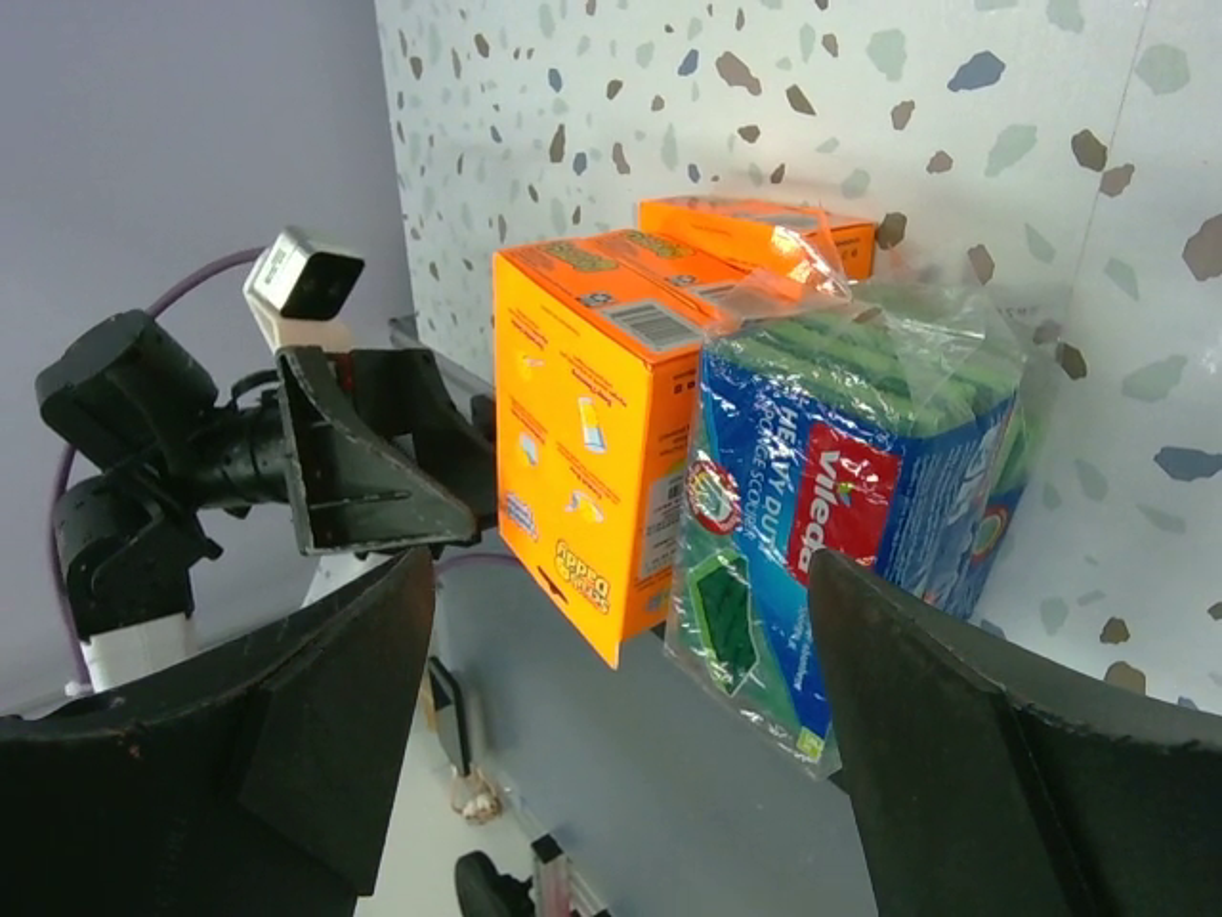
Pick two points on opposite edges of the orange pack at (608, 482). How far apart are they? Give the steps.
True size ≈ 17.8 cm
Edges: (603, 237), (613, 665)
Apparent size = √((613 - 603)² + (665 - 237)²) = 428 px
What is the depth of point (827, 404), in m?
0.195
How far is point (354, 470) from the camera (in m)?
0.357
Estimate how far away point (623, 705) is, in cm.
59.5
